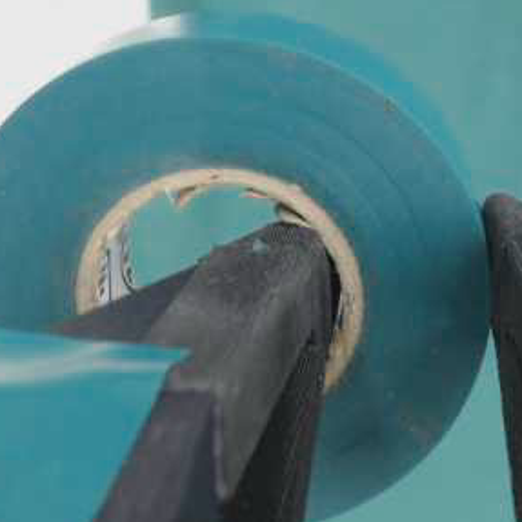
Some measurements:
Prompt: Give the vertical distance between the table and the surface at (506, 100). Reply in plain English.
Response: It's 0.0 cm up.

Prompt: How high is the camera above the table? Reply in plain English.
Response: The camera is at 39.0 cm.

